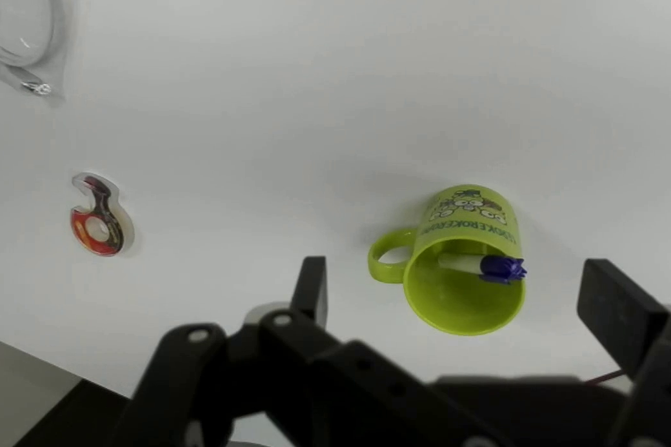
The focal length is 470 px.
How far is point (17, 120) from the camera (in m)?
0.484
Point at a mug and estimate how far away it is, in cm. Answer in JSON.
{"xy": [469, 228], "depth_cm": 33.3}
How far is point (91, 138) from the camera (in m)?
0.473
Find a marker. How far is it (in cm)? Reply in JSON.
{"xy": [500, 269], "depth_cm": 31.3}
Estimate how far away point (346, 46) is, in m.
0.375
